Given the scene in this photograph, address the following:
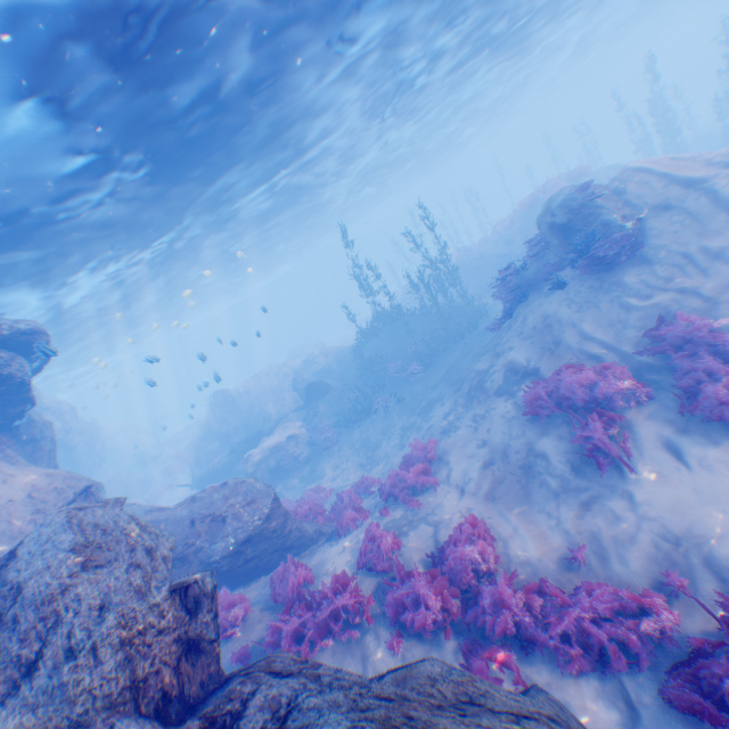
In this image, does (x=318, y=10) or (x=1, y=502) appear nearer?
(x=1, y=502)

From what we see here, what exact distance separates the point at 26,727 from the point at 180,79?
12.8 meters

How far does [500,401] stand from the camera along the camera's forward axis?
11148 mm

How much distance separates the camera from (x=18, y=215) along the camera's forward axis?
1102cm

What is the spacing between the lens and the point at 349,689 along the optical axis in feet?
12.9

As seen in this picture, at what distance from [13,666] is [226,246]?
90.4 feet

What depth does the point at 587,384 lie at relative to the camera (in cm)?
884

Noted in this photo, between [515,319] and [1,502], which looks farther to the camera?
[515,319]

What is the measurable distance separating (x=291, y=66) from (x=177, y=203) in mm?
7870

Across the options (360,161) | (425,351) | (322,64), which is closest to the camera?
(322,64)

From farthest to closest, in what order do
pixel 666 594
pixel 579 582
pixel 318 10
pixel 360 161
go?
pixel 360 161
pixel 318 10
pixel 579 582
pixel 666 594

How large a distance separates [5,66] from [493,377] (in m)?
13.8

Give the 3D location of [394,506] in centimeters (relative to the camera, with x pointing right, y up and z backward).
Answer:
(87, -410, -1054)

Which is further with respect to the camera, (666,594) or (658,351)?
(658,351)

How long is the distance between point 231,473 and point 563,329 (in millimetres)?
20772

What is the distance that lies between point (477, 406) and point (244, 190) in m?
16.5

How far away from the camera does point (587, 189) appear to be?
11.7 metres

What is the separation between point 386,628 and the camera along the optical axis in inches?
263

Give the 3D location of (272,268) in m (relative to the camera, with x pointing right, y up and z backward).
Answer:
(-13.65, 14.33, -54.25)

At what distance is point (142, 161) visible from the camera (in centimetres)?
1202

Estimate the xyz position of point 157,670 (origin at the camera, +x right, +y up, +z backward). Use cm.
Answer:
(-245, -362, -431)

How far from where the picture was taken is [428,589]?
6.73m

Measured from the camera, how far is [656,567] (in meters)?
6.04
